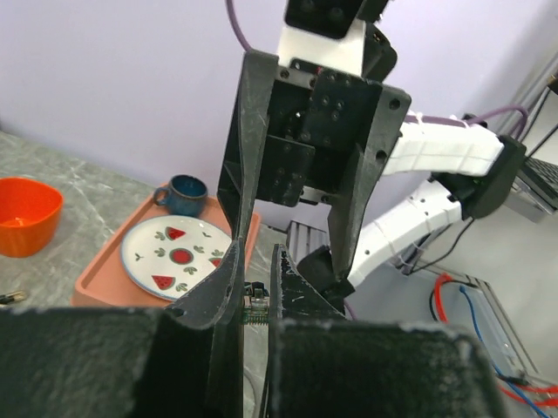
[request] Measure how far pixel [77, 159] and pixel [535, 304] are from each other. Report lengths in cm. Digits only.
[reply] 128.9
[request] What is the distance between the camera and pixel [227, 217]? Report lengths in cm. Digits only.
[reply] 22.0
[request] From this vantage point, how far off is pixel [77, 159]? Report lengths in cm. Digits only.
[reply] 75.2
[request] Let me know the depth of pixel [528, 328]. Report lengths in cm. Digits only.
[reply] 103.5
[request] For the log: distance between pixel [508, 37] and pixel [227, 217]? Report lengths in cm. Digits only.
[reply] 67.4
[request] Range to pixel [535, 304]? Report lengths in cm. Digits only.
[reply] 99.3
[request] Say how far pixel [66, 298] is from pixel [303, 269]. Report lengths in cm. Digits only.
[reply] 35.0
